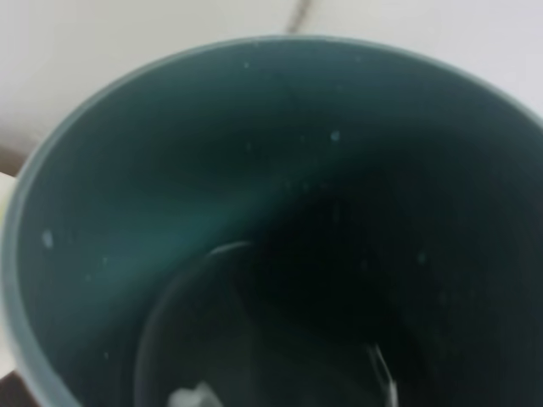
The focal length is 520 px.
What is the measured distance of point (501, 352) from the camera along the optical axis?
0.092 m

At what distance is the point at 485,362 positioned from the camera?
9.7 cm

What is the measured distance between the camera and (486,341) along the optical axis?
0.317 feet
